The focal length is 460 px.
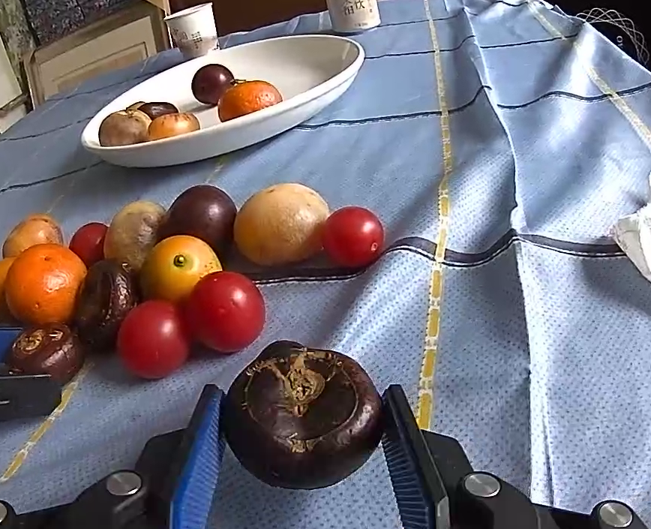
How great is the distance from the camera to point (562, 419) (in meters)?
0.130

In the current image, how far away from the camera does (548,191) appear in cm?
21.9

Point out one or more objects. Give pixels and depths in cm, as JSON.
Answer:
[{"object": "dark brown wrinkled fruit", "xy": [302, 412], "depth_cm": 11.1}]

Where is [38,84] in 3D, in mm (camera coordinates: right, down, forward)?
(-1082, -701, 1419)

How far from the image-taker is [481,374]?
0.148m

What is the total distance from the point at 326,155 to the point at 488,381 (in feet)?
0.647

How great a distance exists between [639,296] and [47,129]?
70.9 centimetres

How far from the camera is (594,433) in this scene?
0.402 ft

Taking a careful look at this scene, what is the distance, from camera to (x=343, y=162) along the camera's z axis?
0.942ft

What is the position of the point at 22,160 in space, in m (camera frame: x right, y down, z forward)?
(-0.381, -0.135, 0.485)

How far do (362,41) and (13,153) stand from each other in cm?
49.4

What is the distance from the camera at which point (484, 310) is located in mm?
172

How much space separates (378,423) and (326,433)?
1.4cm

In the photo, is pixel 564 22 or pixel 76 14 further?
pixel 76 14

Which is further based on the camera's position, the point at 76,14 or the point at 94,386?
the point at 76,14

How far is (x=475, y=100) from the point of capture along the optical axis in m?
0.300

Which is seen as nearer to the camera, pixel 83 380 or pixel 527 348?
pixel 527 348

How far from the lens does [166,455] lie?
0.084 metres
